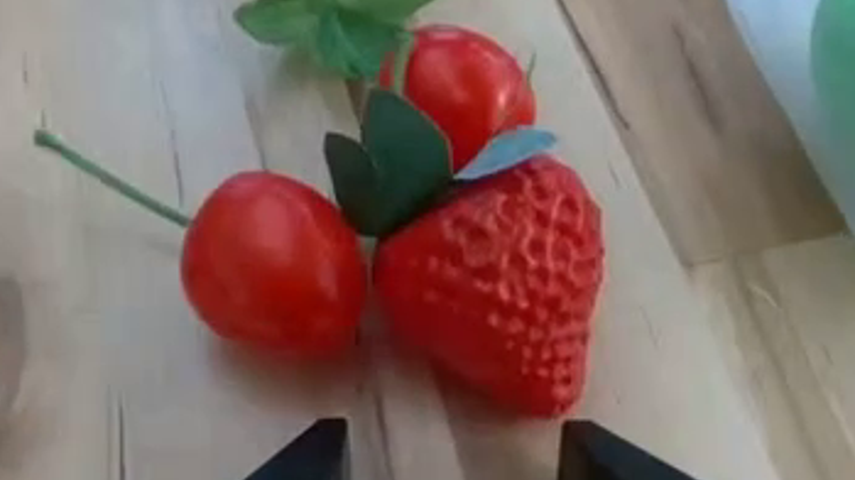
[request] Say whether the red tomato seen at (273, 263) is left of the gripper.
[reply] yes
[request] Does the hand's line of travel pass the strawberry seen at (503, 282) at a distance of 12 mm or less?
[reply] no
